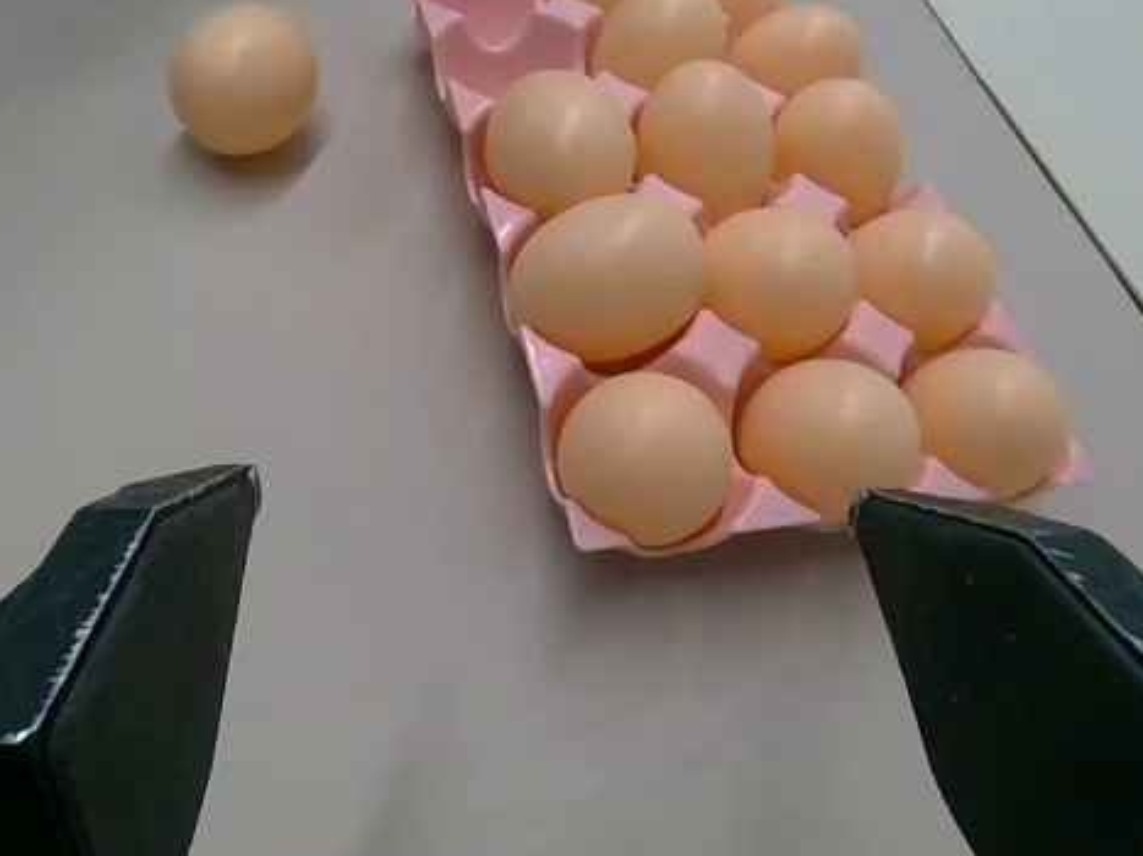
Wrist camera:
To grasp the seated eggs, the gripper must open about 4 cm.
